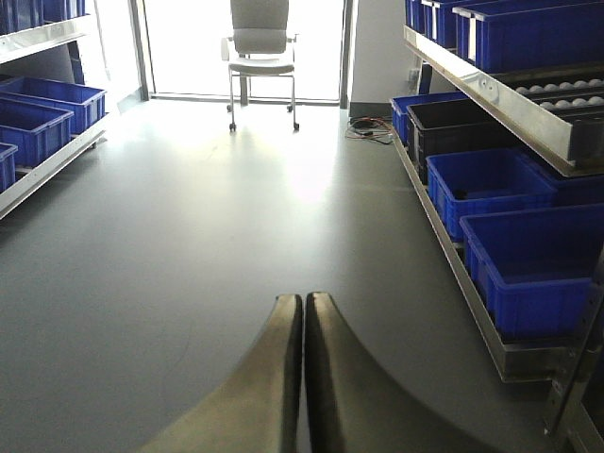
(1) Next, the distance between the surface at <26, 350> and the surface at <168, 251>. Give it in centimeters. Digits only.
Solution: 63.0
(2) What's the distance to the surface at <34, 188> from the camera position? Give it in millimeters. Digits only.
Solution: 2095
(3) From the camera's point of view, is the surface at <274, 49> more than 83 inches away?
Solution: yes
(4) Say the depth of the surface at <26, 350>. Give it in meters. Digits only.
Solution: 1.423
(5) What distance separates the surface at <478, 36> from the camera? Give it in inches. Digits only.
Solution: 52.6
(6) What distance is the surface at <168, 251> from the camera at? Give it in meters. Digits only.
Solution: 1.925
